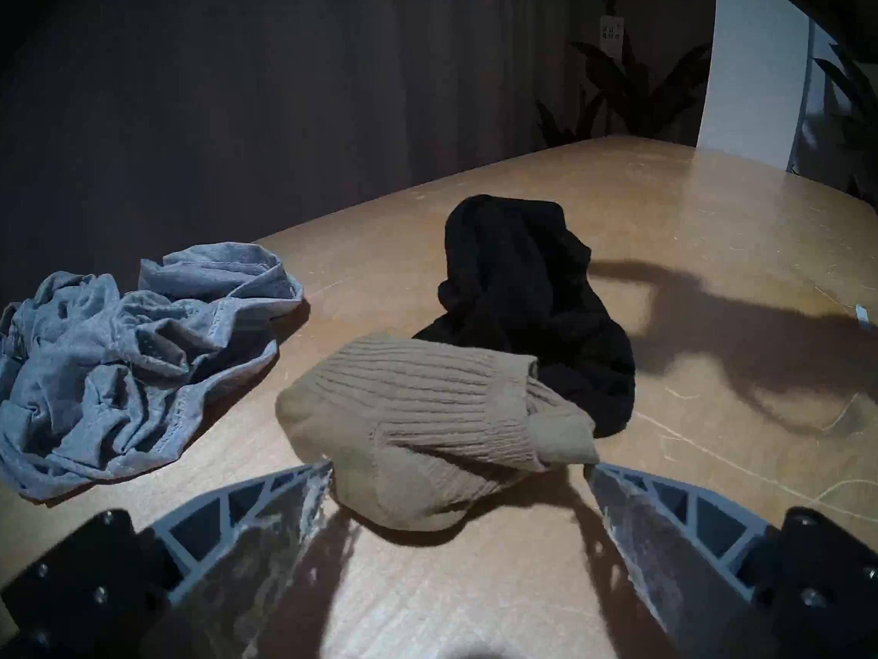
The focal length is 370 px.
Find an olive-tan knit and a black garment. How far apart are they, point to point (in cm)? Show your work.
Olive-tan knit: at (427, 425), depth ≈ 11.3 cm
Black garment: at (533, 303), depth ≈ 15.7 cm
Gap in the image plane ≈ 6.0 cm
Depth gap = 15.7 − 11.3 = 4.4 cm
Straight-line distance = √(gap in the image plane² + depth gap²) = √(6.0² + 4.4²) = 7.4 cm
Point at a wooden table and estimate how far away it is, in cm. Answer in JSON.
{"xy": [723, 240], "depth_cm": 33.5}
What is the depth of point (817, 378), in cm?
18.5
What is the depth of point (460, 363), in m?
0.12
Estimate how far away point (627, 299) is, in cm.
25.0
